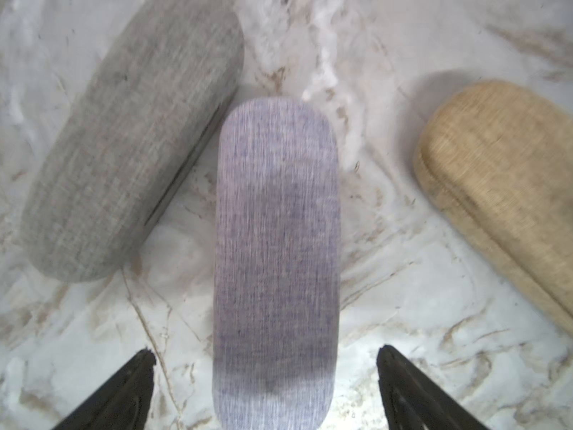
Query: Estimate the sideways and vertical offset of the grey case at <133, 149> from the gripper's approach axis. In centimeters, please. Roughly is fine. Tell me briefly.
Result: The gripper should go 6cm to the left and 7cm up.
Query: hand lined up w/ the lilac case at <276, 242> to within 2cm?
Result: No
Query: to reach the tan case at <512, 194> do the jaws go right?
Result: Yes
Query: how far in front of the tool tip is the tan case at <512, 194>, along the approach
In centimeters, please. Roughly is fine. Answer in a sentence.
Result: Along the gripper's pointing direction, the tan case at <512, 194> lies ahead of the fingertips by 4cm.
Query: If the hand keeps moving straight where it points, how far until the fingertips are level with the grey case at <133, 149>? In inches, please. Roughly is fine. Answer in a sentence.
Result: The remaining forward travel before the fingers are even with the grey case at <133, 149> is 2in.
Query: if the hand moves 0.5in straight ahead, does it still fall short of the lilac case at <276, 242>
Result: Yes
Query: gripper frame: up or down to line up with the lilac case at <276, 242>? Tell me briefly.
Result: Shift up.
